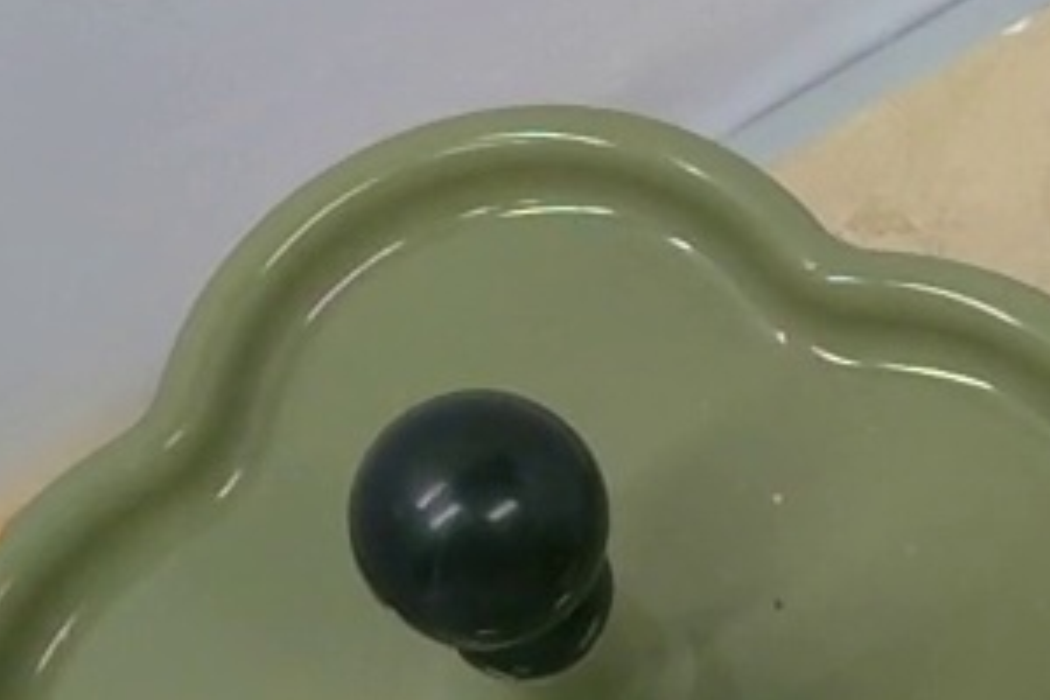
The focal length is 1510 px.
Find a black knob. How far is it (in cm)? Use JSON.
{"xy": [474, 502], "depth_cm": 16.5}
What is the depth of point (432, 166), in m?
0.26
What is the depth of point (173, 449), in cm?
24.3
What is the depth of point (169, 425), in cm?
24.3
